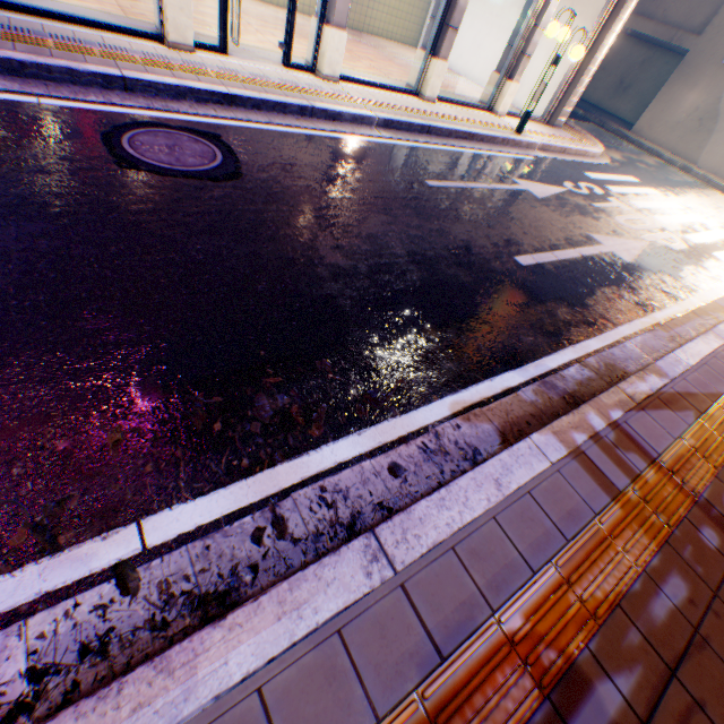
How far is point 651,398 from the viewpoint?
3309 millimetres

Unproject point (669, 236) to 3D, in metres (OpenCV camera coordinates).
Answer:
(6.85, -2.79, 8.07)

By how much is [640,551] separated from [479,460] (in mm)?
1041

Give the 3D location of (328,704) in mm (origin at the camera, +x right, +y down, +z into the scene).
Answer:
(-126, 1288, 1362)

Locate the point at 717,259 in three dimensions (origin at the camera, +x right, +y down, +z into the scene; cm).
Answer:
(785, -226, 799)

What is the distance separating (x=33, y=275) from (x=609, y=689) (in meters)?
4.10

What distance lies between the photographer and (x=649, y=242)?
735 centimetres

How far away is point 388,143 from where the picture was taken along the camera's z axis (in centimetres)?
673

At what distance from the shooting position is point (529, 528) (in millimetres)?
2086

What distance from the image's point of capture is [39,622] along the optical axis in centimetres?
143

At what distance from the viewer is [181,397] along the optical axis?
2.23m

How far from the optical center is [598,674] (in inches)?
66.6

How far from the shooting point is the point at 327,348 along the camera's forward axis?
2854 mm

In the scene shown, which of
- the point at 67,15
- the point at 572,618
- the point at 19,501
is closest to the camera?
the point at 19,501

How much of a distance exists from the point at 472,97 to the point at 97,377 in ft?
45.1

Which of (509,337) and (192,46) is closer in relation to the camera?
(509,337)

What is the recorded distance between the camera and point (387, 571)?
172 centimetres

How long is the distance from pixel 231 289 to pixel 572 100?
13993 mm

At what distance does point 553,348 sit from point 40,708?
13.9ft

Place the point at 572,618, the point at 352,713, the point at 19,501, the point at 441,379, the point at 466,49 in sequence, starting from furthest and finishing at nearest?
the point at 466,49 > the point at 441,379 > the point at 572,618 > the point at 19,501 > the point at 352,713

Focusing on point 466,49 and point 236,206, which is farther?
point 466,49

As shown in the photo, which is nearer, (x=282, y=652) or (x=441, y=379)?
(x=282, y=652)

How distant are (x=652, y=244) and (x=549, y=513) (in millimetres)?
7671
